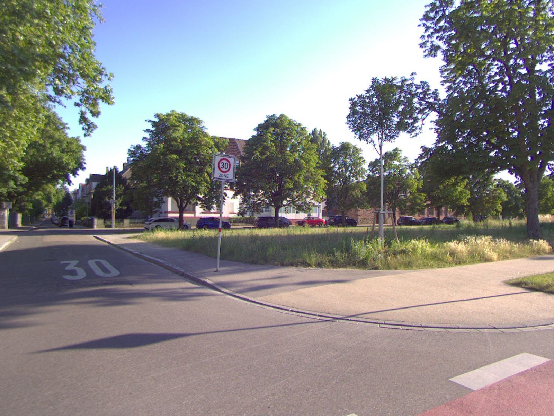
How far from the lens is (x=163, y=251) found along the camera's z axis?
12.5m

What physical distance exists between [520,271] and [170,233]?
58.9ft

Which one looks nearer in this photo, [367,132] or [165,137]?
[367,132]

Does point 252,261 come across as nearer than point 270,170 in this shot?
Yes

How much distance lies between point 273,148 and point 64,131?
100 feet

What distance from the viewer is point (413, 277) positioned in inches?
306

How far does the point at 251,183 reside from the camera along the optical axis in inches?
1379

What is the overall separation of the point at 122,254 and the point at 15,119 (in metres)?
10.5

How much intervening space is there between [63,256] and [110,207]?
33.7 meters

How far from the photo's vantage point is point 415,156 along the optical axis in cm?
1713

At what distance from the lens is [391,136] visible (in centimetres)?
1168

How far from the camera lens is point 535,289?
273 inches

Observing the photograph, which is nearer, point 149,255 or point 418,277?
point 418,277

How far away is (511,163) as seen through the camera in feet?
60.3

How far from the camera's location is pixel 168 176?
32.3 m

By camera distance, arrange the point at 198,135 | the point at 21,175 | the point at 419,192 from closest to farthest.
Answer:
the point at 198,135
the point at 21,175
the point at 419,192

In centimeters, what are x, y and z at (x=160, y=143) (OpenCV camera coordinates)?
(-999, -534, 2885)

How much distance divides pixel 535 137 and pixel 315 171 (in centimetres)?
2231

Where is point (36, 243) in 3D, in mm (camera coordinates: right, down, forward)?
(-11412, 1644, 15785)

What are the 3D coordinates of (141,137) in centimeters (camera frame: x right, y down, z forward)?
(-1282, -645, 3190)

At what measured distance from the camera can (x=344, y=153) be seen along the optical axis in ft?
144

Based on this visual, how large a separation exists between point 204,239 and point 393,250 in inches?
271

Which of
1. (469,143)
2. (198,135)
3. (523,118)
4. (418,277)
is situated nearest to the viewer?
(418,277)
